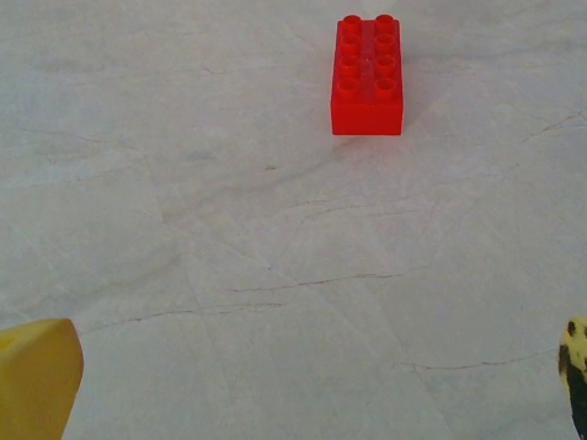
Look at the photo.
How do I reposition the tool tip sideways and up or down so it's aimed at the red brick seen at 367,74?

right 0.023 m, up 0.010 m

